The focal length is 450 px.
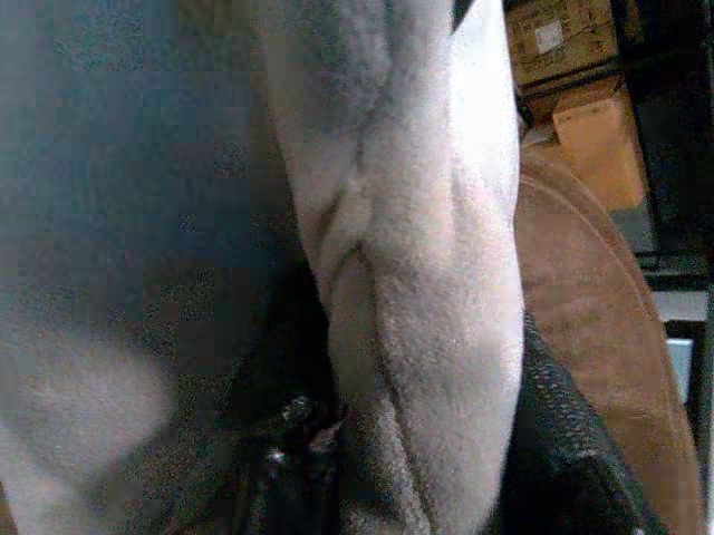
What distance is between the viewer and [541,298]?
1.856ft

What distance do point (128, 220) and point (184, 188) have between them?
12 millimetres

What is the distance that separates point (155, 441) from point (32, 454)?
0.081 feet

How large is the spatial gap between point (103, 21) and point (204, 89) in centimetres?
2.0

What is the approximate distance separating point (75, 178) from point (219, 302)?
0.033 metres

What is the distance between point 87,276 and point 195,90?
0.128 ft

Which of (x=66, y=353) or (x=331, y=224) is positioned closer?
(x=331, y=224)

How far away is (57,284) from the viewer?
0.082 meters

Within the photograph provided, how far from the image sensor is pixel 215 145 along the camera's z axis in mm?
77

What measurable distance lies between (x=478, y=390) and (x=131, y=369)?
67 millimetres

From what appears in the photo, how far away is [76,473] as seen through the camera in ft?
0.306

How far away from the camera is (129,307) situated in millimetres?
85

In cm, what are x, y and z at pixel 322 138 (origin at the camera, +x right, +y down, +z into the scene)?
(-0.4, -1.5, 5.5)

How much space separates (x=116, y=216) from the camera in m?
0.080

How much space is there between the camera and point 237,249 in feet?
0.273

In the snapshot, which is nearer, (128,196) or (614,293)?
(128,196)

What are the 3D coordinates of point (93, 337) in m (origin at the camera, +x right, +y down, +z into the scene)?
(-0.050, 0.014, 0.085)

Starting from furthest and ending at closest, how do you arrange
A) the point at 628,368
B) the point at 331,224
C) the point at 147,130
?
the point at 628,368 → the point at 147,130 → the point at 331,224

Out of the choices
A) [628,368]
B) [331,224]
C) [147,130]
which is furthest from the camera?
[628,368]

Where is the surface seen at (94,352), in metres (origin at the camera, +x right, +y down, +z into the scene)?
(-0.050, 0.017, 0.086)

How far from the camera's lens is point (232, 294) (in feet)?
0.282

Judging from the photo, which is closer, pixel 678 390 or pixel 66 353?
pixel 66 353

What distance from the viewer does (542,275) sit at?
1.852 ft
